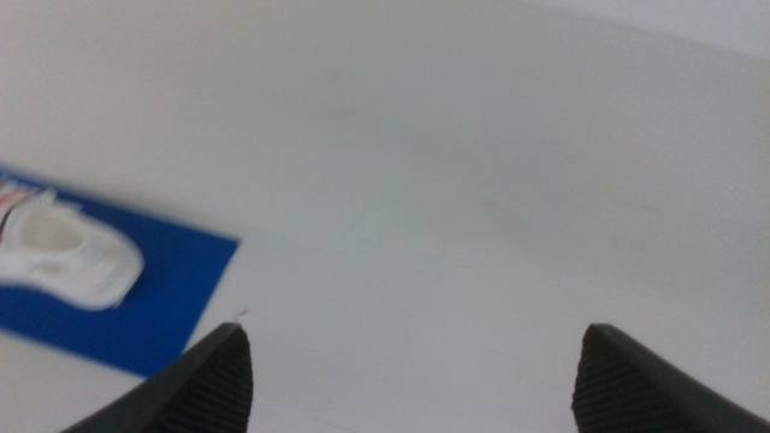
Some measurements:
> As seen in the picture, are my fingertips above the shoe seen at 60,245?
no
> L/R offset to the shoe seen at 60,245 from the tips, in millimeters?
left 208 mm
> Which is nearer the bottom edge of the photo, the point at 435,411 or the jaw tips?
the point at 435,411
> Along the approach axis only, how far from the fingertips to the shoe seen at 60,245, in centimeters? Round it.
21 cm
